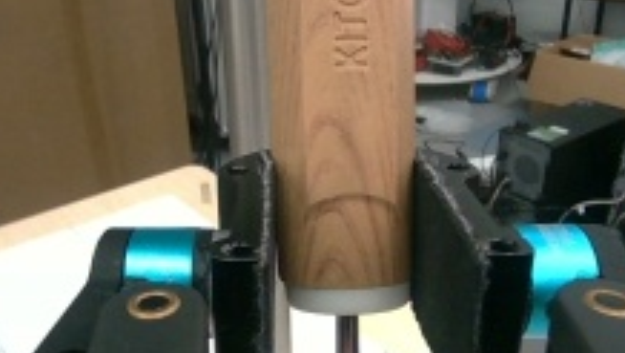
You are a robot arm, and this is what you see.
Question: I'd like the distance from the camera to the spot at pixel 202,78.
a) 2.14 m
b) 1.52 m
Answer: b)

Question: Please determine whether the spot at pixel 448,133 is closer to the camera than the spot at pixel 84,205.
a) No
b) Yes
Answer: a)

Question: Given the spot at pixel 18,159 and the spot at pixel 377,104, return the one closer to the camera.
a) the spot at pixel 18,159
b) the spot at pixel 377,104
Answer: b)

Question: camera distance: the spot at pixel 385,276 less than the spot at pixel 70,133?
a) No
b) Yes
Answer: b)

